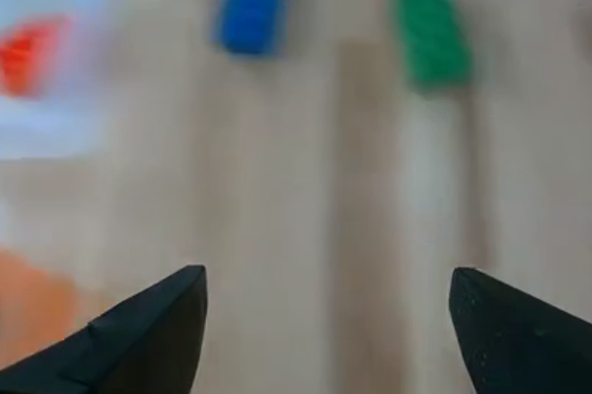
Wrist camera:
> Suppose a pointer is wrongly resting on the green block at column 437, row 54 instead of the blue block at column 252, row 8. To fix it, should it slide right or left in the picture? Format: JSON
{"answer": "left"}
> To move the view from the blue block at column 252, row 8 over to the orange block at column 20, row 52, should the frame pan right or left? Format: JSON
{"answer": "left"}
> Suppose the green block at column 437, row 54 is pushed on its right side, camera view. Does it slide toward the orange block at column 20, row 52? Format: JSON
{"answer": "yes"}
